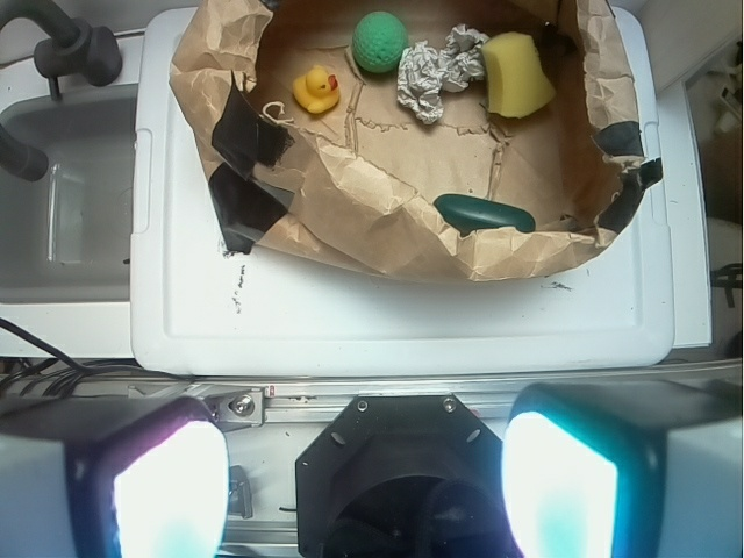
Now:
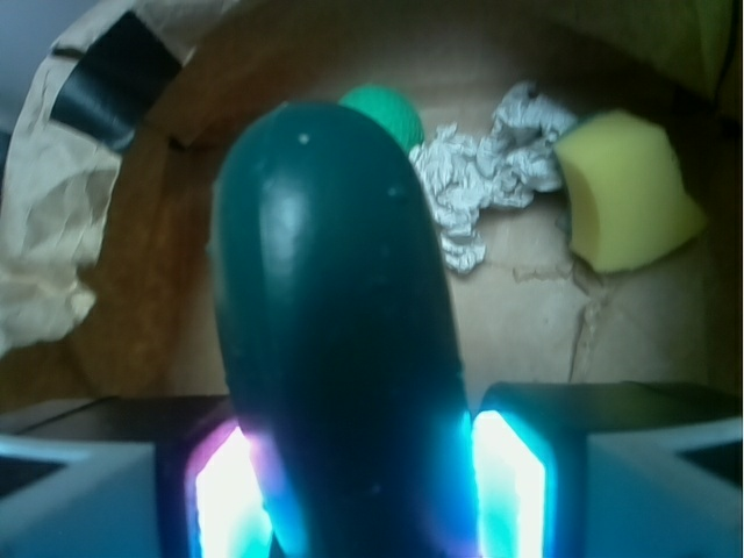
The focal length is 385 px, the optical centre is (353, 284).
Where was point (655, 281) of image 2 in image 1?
[532, 134]
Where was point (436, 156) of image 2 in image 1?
[418, 52]
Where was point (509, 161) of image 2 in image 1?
[457, 58]
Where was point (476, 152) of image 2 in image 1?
[437, 57]
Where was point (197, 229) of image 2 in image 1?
[250, 101]
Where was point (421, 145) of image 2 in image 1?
[409, 48]
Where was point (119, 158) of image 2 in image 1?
[271, 12]
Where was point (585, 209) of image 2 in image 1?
[495, 80]
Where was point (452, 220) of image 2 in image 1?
[428, 84]
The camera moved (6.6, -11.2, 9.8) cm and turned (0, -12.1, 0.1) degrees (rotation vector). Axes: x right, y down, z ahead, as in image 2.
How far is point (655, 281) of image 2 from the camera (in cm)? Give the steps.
In image 1: (532, 134)
Lens distortion: too large to triangulate
Depth by eye ≈ 14.9 cm
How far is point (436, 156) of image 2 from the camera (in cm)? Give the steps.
In image 1: (418, 52)
Lens distortion: too large to triangulate
Depth by eye ≈ 14.6 cm
